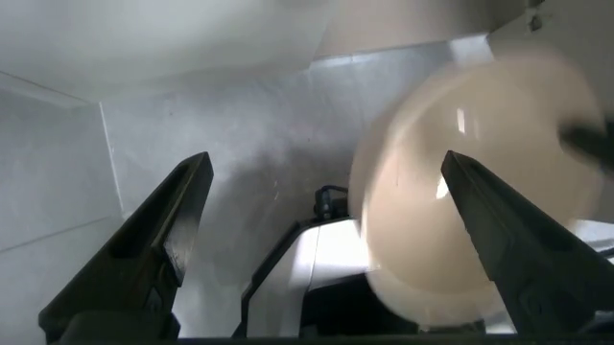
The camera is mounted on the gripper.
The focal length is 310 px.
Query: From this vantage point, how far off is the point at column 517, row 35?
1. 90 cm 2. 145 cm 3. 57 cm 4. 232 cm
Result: 3.
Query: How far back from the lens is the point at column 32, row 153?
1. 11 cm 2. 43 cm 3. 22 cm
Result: 2.
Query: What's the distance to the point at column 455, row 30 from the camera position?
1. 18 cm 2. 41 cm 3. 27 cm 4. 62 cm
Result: 4.
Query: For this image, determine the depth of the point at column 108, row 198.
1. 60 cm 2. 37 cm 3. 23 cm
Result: 1.
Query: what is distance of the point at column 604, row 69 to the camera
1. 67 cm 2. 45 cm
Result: 2.
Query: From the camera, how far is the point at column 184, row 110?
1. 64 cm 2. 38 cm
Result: 1.
